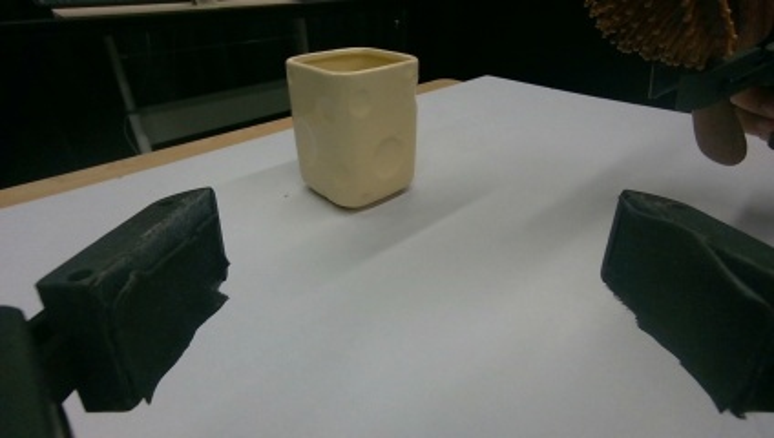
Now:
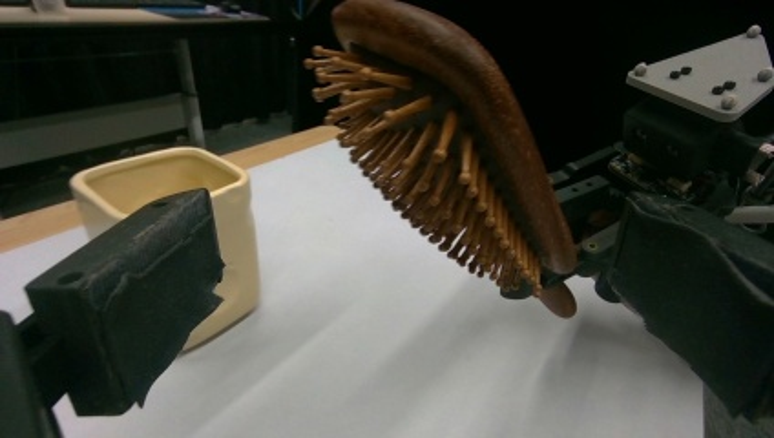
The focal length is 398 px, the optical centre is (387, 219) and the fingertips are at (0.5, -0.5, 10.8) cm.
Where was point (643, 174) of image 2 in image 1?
out of view
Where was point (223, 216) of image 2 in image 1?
[399, 87]
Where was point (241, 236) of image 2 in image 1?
[407, 111]
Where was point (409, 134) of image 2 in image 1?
out of view
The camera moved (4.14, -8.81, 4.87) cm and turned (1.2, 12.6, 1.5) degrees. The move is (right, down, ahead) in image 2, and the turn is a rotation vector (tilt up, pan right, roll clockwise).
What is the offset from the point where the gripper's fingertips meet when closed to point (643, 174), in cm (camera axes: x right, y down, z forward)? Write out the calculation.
In image 1: out of view, so can't triangulate
Depth by eye ≈ 22.4 cm
Right of the camera ≈ 14.6 cm
Down from the camera ≈ -2.6 cm
Offset = (right, down, depth) − fingertips = (14.6, -2.6, 22.4) − (0.5, -0.5, 10.8) = (14.1, -2.1, 11.6) cm
If I closed now, would that point be between the fingertips? no
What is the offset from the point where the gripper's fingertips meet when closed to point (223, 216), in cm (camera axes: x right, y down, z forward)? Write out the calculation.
In image 1: (399, 87)
Lens distortion: small
Without the rotation = (399, 87) rotated by (-1.2, -12.6, -1.5) degrees = (307, 95)
Parallax in y = 95 − 216 = -121 px
Pixels from centre = 95 − 219 = -124 px
Depth = (focal length × move down − pixels from centre × move ahead) ÷ parallax = (398 × (-8.81) − (-124) × 4.87) ÷ (-121) = (-3506.38 − (-603.88)) ÷ (-121) = -2902.5 ÷ (-121) = 24.0 cm
Right of the camera = (x − centre x) × depth ÷ focal length = (223 − 387) × 24.0 ÷ 398 = -9.9 cm
Down from the camera = (y − centre y) × depth ÷ focal length = (216 − 219) × 24.0 ÷ 398 = -0.2 cm
Offset = (right, down, depth) − fingertips = (-9.9, -0.2, 24.0) − (0.5, -0.5, 10.8) = (-10.4, 0.3, 13.2) cm
If I closed now, would that point be between the fingertips? no
